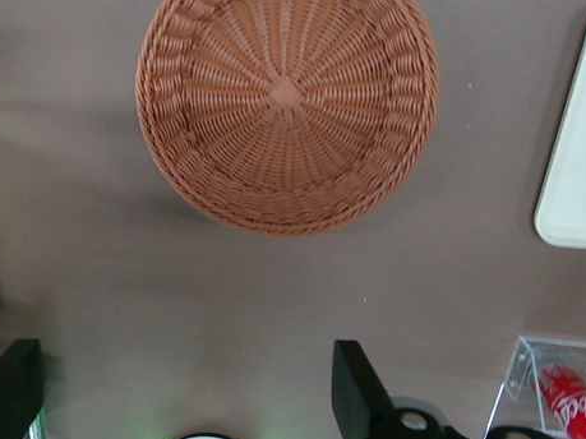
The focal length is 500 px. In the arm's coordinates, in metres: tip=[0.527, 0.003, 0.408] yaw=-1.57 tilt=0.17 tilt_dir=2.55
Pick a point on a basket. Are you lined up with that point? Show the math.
Basket: pixel (289, 66)
Spot straight below the gripper: (248, 128)
Gap right in the image ≈ 0.042 m
Gap up in the image ≈ 0.065 m
Image right, in the arm's axes = (cos(yaw), sin(yaw)) = (cos(-1.57), sin(-1.57)) = (0.001, -1.000)
Image up, in the arm's axes = (-sin(yaw), cos(yaw)) = (1.000, 0.001)
Move = gap right × image right + gap up × image up = 0.042 × (0.001, -1.000) + 0.065 × (1.000, 0.001) = (0.065, -0.042) m
Goal = tip + move = (0.527, 0.003) + (0.065, -0.042) = (0.592, -0.039) m
Length of the move = √(0.065² + (-0.042)²) = 0.077 m
Lined up (within 0.02 m)? 0.077 ≥ 0.02, so no
